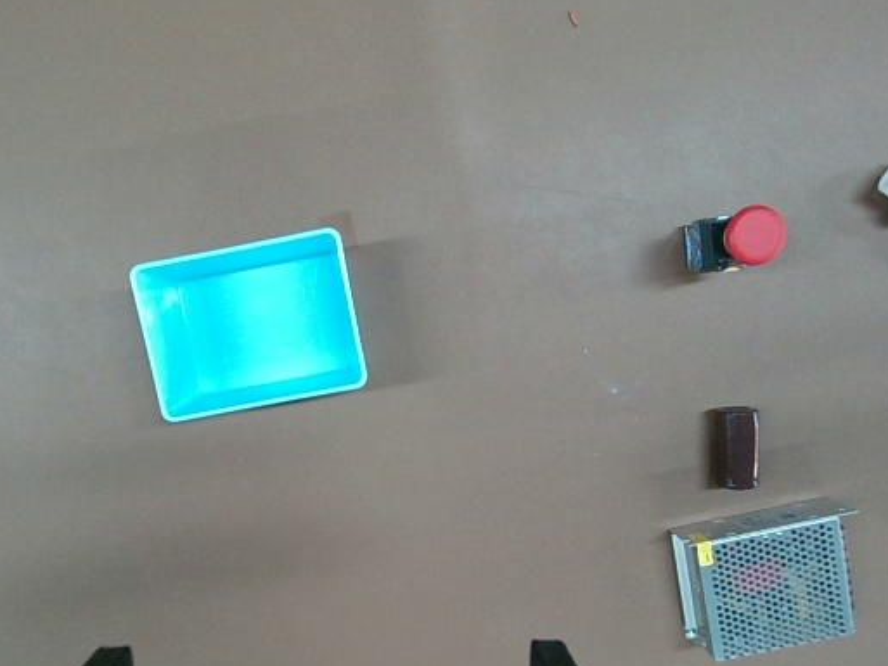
The camera is separated from the red button by 437 millimetres.
Width-wise, the red button comes in at 40 millimetres.
